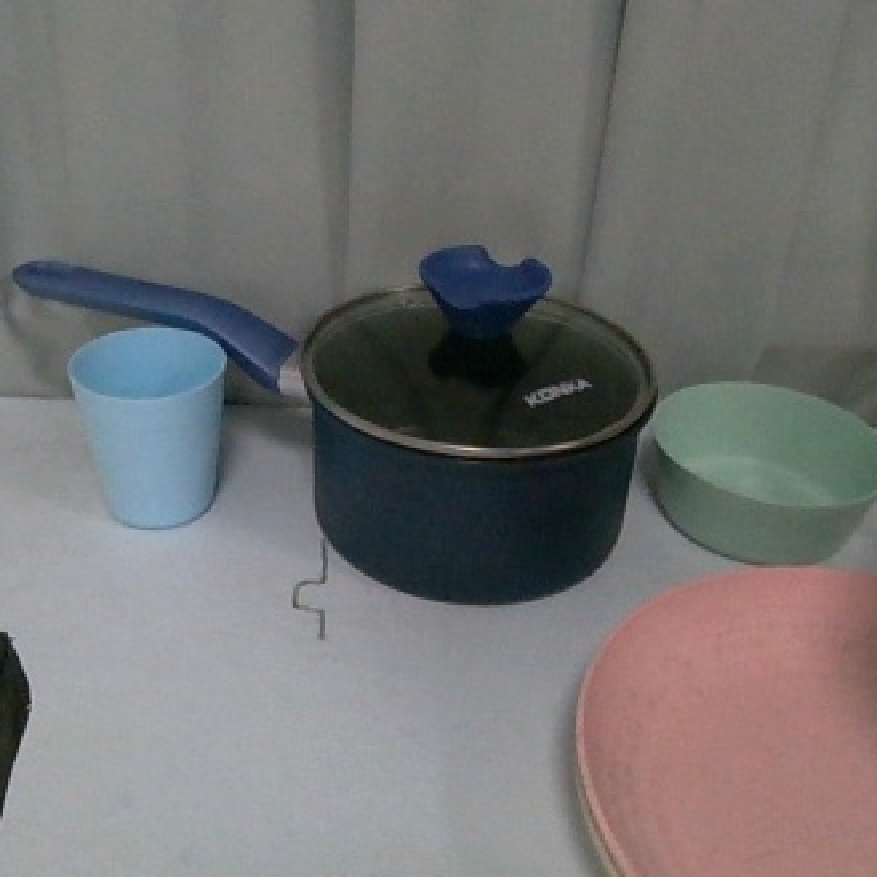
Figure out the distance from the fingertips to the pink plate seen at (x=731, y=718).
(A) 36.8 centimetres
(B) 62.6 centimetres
(A)
